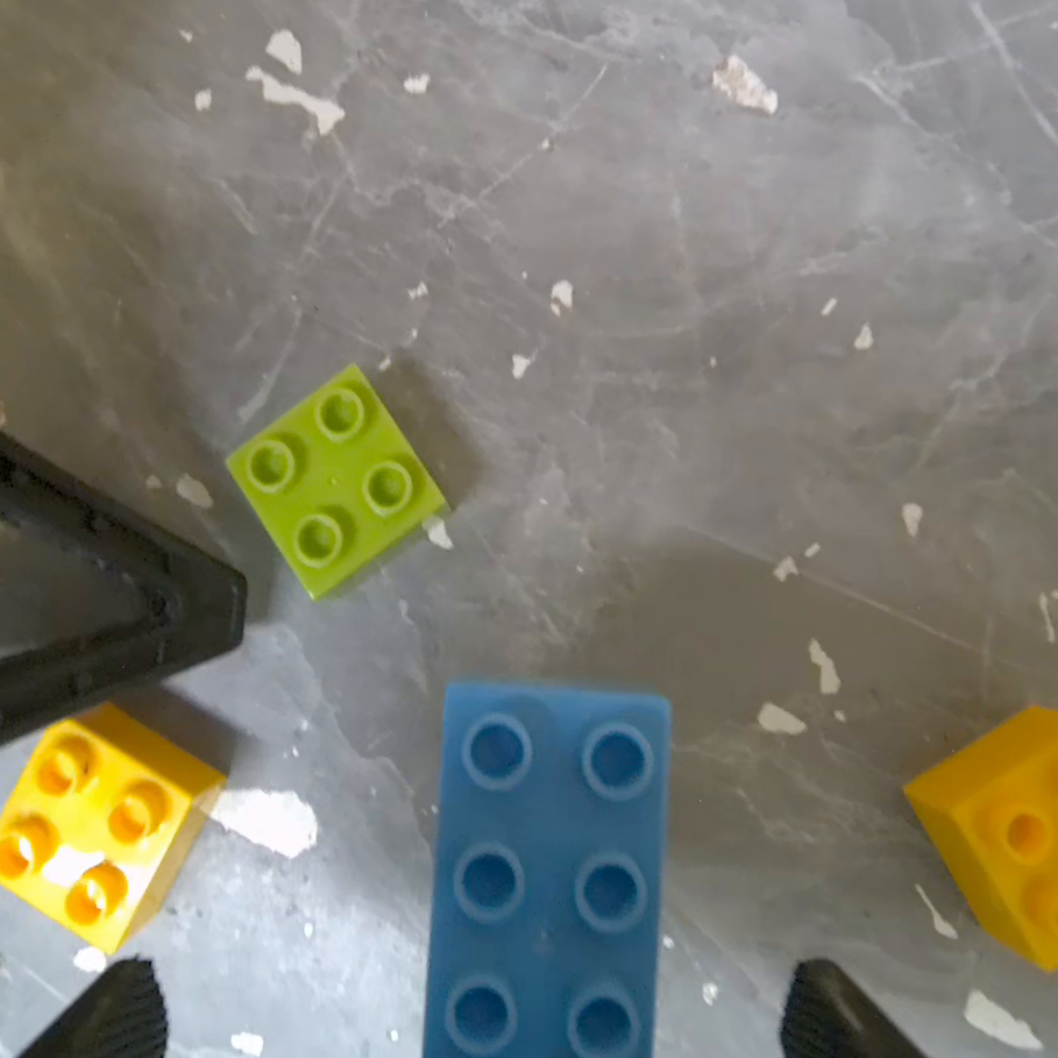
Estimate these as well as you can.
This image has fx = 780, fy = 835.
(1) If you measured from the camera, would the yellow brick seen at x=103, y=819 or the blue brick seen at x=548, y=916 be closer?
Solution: The blue brick is closer.
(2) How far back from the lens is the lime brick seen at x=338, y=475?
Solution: Its depth is about 15.2 centimeters.
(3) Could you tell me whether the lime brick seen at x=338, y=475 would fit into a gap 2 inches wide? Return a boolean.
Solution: True
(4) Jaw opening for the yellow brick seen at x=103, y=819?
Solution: 3.4 centimeters wide.
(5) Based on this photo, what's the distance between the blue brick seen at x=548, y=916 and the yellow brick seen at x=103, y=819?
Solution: 9.4 centimeters or so.
